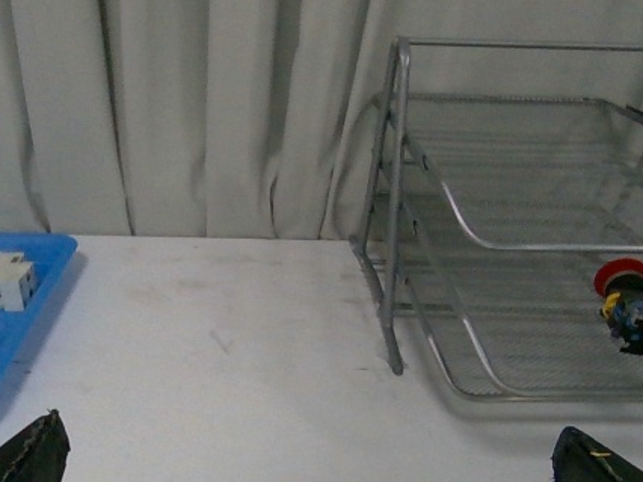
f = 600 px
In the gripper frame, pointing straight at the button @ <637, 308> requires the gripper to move down.
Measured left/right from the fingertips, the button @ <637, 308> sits 25.2 centimetres to the right.
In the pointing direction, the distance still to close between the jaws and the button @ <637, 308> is 26.1 centimetres.
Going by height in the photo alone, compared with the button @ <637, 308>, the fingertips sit lower.
